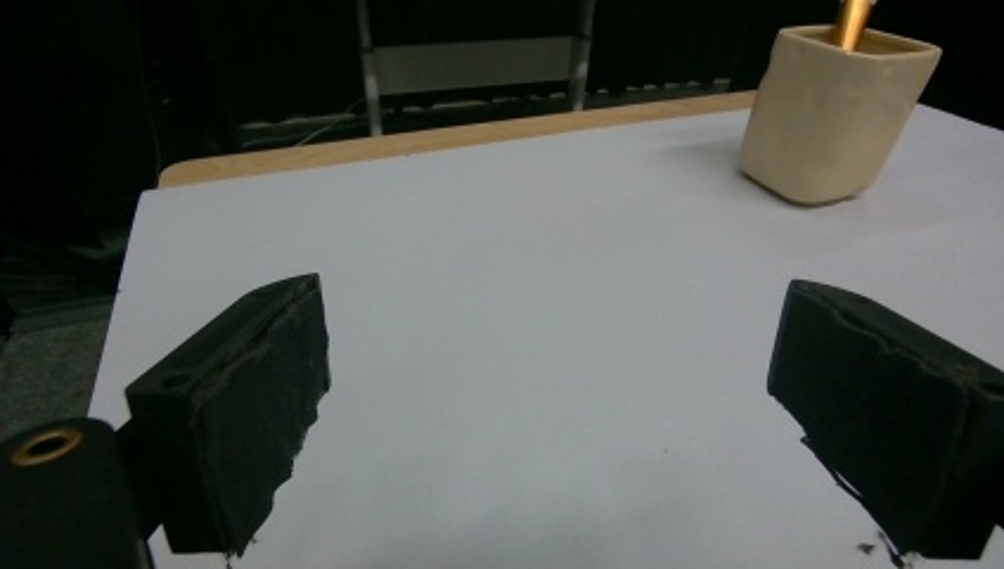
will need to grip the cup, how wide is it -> about 3.9 in
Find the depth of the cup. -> about 13.4 in
